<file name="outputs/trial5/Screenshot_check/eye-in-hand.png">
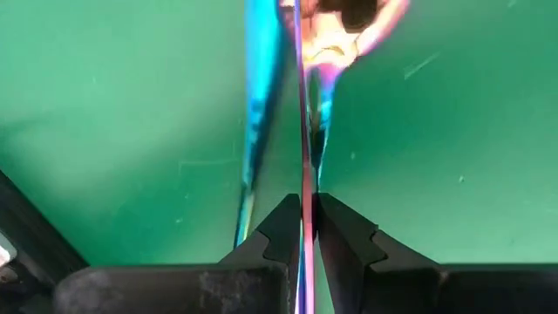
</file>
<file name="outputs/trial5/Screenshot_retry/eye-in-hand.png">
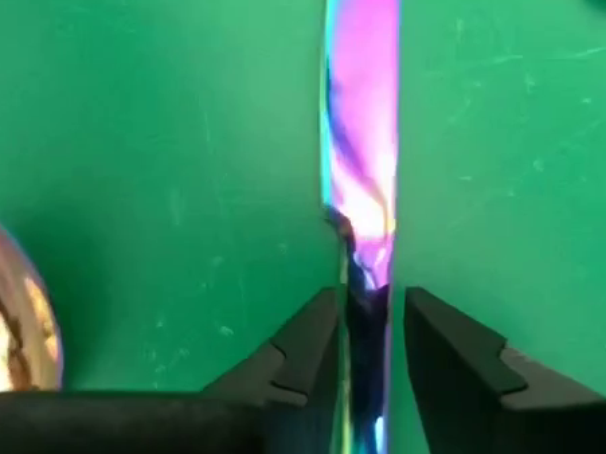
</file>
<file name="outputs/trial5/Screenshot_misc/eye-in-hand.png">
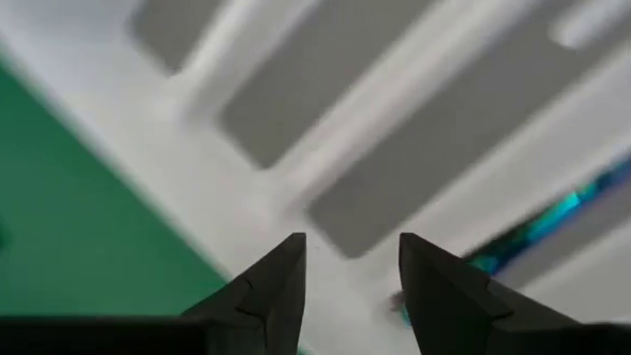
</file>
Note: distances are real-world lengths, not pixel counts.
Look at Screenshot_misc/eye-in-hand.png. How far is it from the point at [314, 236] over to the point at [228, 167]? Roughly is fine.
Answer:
About 51 millimetres, straight-line.
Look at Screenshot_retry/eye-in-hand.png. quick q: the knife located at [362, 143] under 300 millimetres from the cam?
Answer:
Yes
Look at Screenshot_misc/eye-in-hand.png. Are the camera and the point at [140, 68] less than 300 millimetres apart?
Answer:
Yes
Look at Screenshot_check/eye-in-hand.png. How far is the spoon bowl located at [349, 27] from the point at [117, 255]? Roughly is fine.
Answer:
It's about 162 millimetres.
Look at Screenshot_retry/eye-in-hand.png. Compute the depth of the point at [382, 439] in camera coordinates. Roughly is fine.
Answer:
The depth is 104 millimetres.
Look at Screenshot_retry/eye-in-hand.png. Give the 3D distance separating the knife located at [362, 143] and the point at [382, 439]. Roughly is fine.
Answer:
Looks like 73 millimetres.
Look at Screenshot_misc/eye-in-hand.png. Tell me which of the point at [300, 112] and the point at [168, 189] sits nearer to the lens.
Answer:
Going with the point at [300, 112].
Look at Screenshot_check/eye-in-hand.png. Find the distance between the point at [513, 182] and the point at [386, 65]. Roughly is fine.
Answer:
Best guess: 71 millimetres.
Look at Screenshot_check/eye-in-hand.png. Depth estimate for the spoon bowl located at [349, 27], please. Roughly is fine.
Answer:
Depth: 100 millimetres.
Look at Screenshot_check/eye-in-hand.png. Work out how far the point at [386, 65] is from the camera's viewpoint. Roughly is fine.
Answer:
Roughly 104 millimetres from the viewpoint.
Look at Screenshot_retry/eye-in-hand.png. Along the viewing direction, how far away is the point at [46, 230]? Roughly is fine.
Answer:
It's 111 millimetres away.
